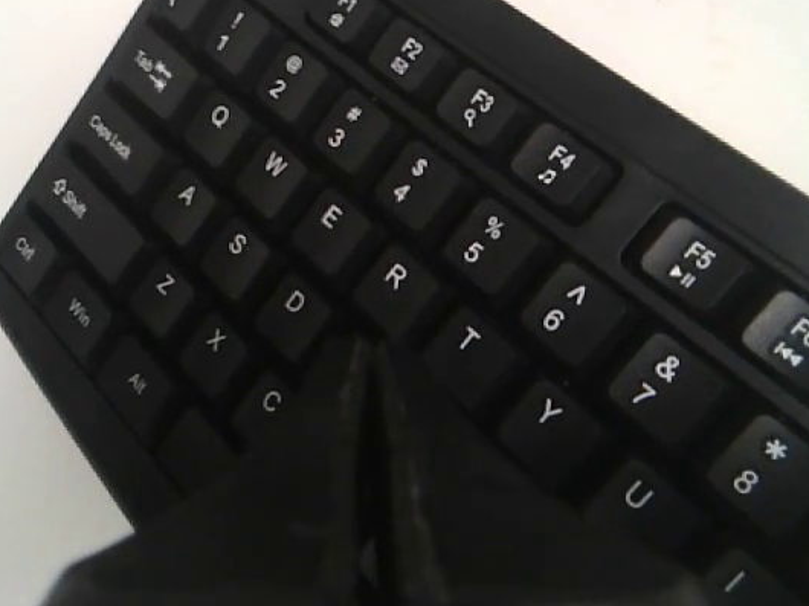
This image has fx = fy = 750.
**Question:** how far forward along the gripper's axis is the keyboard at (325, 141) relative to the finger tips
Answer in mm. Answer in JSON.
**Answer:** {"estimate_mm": 57}

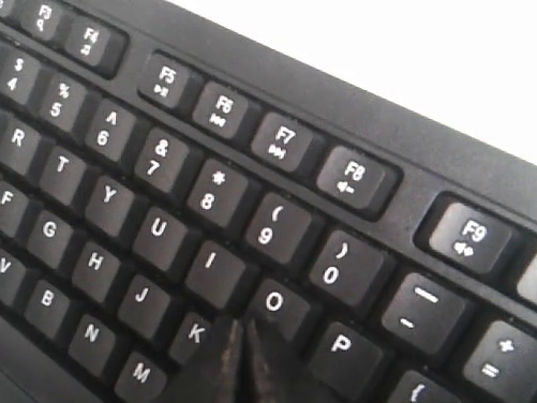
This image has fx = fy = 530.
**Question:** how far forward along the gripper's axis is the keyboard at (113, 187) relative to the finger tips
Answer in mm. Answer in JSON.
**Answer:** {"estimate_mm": 47}

